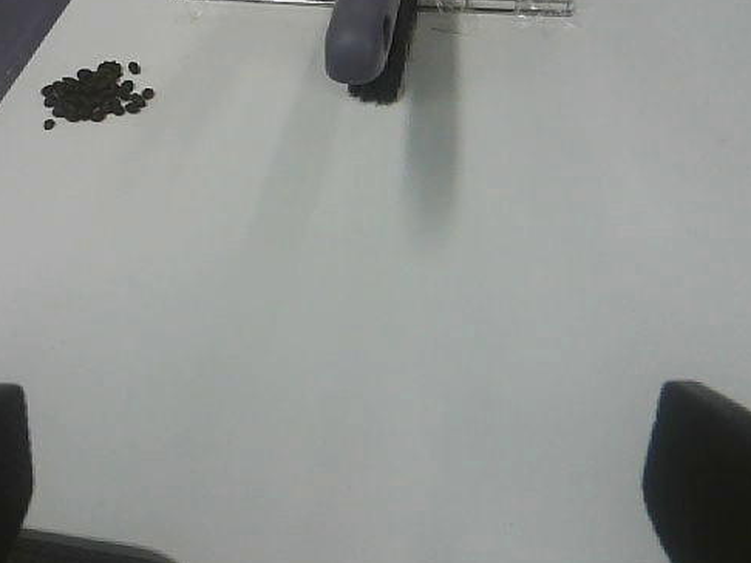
my fingertips and the beans, less than 30 centimetres apart? Answer: No.
